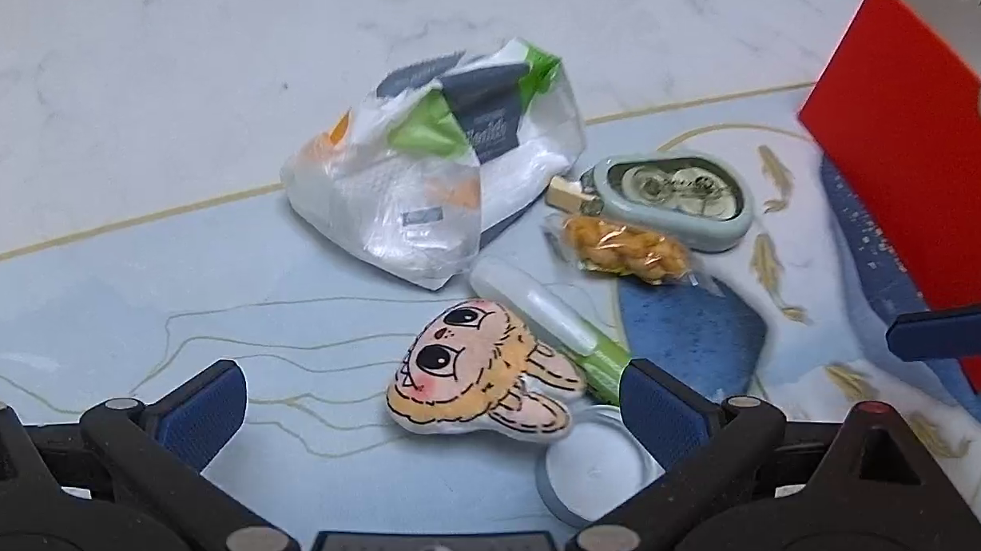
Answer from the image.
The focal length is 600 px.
**Tell me how wide the cartoon-face plush is. Use centimetres. Tell me briefly.**
The cartoon-face plush: about 5.6 cm.

**Distance of the green-white tube from the lens? Use centimetres. Answer in a sentence.**
Its depth is about 19.7 cm.

**Estimate how far from the lens the grey oval tin is. Use centimetres. Answer in a sentence.**
The grey oval tin sits about 24.7 cm away.

**How far into the scene is the wrapped orange snack, counting from the camera? Use centimetres. Answer in a sentence.**
The camera is 22.3 cm from the wrapped orange snack.

**hey which is further back, the cartoon-face plush or the red box
Tell me briefly.**
The red box, I'd say.

**Could you check which is nearer to the camera, the white wipes pack or the round lid? Tell me briefly.**
The round lid, by the look of it.

